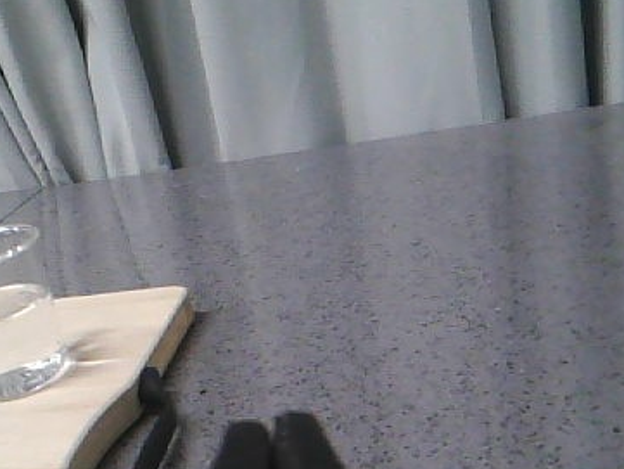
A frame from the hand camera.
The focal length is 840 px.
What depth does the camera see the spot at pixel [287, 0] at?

Roughly 71.6 cm.

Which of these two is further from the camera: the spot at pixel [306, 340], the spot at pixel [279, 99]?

Probably the spot at pixel [279, 99].

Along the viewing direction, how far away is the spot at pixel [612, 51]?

70.3 cm, roughly.

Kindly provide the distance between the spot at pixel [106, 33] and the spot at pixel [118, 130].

Looks like 8.5 cm.

